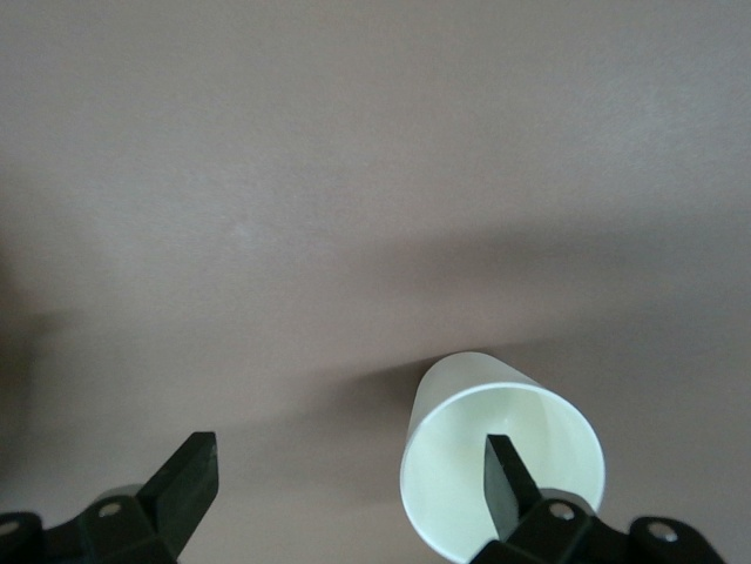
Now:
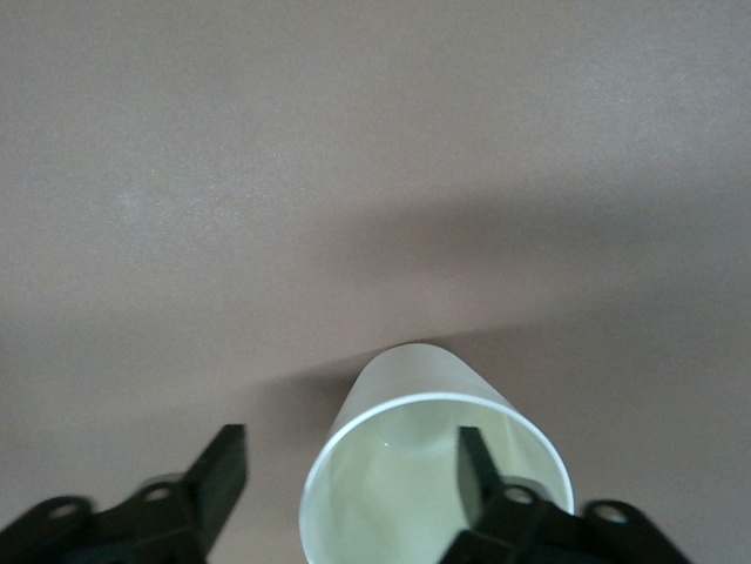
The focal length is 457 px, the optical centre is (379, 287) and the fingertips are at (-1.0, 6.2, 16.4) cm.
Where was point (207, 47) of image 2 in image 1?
[314, 114]
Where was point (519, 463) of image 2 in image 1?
[559, 459]
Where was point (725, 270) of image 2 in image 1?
[722, 292]
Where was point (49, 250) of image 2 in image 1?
[177, 269]
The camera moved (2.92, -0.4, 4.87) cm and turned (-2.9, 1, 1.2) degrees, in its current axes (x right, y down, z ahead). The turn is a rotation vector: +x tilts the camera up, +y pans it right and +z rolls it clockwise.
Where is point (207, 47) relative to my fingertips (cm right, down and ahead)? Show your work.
Match in image 1: (314, 114)
Lens distortion: small
Without the rotation = (314, 114) rotated by (2.9, -1, -1.2) degrees = (300, 88)
Parallax in x = 300 - 207 = 93 px
Pixels from centre = 300 - 379 = -79 px
Depth = (focal length · move right - pixels from centre · move ahead) / parallax = (457 · 2.92 - (-79) · 4.87) / 93 = (1334.44 - (-384.73)) / 93 = 1719.17 / 93 = 18.5 cm
Right of the camera ≈ -7.1 cm
Down from the camera ≈ -9.8 cm
From the fingertips = (right, down, depth) - fingertips = (-7.1, -9.8, 18.5) - (-1.0, 6.2, 16.4) = (-6.1, -16.0, 2.1) cm
If I closed now, would that point be between the fingertips? no
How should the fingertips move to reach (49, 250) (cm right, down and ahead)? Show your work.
Match in image 1: (177, 269)
Lens distortion: small
Without the rotation = (177, 269) rotated by (2.9, -1, -1.2) degrees = (166, 250)
Parallax in x = 166 - 49 = 117 px
Pixels from centre = 166 - 379 = -213 px
Depth = (focal length · move right - pixels from centre · move ahead) / parallax = (457 · 2.92 - (-213) · 4.87) / 117 = (1334.44 - (-1037.31)) / 117 = 2371.75 / 117 = 20.3 cm
Right of the camera = (x - centre x) · depth / focal length = (49 - 379) · 20.3 / 457 = -14.7 cm
Down from the camera = (y - centre y) · depth / focal length = (250 - 287) · 20.3 / 457 = -1.6 cm
From the fingertips = (right, down, depth) - fingertips = (-14.7, -1.6, 20.3) - (-1.0, 6.2, 16.4) = (-13.7, -7.8, 3.9) cm
If I closed now, would that point be between the fingertips? no
